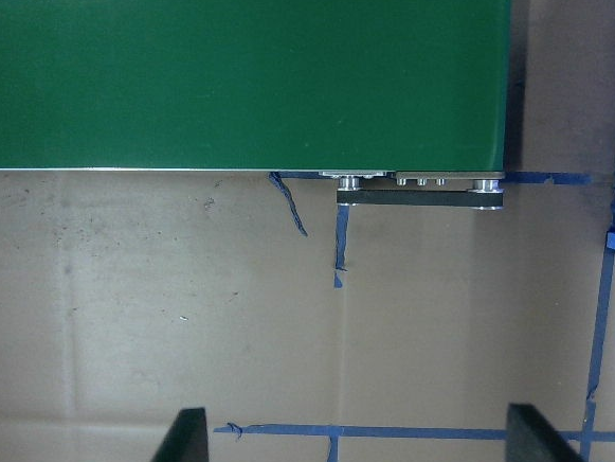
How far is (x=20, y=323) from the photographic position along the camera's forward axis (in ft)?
1.491

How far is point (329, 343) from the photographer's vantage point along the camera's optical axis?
1.475 feet

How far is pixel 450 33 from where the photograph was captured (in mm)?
347

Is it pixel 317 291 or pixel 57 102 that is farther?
pixel 317 291

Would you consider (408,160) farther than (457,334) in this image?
No

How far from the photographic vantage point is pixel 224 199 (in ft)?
1.428

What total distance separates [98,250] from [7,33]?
183 mm

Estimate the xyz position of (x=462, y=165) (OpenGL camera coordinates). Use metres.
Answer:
(0.112, 0.047, -0.355)

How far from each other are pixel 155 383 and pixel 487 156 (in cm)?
35.1

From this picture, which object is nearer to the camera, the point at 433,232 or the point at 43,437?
the point at 433,232

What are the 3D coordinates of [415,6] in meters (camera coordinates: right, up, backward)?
(0.075, 0.156, -0.345)

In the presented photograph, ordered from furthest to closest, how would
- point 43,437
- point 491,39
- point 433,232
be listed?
point 43,437 > point 433,232 > point 491,39

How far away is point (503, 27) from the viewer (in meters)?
0.346

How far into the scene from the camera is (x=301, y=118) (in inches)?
14.01

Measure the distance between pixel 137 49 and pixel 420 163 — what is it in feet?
0.716

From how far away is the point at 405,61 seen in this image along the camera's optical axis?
35.0 cm

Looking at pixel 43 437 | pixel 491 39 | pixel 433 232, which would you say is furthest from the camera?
pixel 43 437

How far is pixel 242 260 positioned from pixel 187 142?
0.125 metres

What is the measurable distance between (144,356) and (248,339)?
0.098 meters

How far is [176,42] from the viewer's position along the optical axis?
13.90 inches

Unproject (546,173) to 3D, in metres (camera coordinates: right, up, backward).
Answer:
(0.208, 0.050, -0.424)

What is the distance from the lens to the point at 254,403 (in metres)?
0.459

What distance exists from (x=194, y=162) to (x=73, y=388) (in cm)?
26.0
